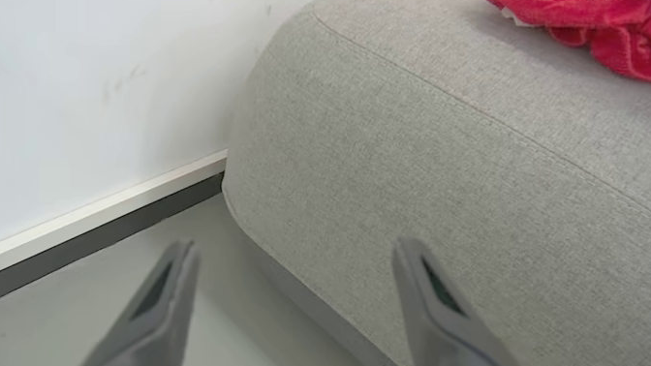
Prompt: quick check: the spot at pixel x=261, y=167 or the spot at pixel x=230, y=121 closer to cam?
Response: spot at pixel x=261, y=167

Prompt: How far does the camera sit from the spot at pixel x=35, y=192? (Unit: centimeters) Digits only.
Response: 44

Prompt: which is nearer, the spot at pixel x=434, y=89 or the spot at pixel x=331, y=9
Response: spot at pixel x=434, y=89

Prompt: So how far away from us is the spot at pixel x=606, y=154 in this picture? (Unit: centimeters) Digits only.
Response: 31

Prompt: Give the depth of the spot at pixel x=101, y=111 relative to the camera. (Unit: centimeters) Digits only.
Response: 46

